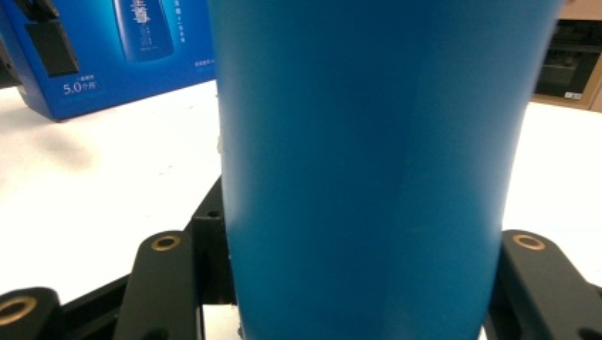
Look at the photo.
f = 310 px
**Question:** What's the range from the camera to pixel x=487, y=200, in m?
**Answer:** 0.051 m

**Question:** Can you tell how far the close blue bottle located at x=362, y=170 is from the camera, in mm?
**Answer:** 45 mm

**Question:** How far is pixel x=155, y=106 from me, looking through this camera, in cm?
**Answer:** 37.7 cm

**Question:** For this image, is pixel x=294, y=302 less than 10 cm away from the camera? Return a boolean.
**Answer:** true

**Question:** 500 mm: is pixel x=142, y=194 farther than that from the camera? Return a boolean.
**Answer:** false

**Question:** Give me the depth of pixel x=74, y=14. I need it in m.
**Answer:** 0.314 m

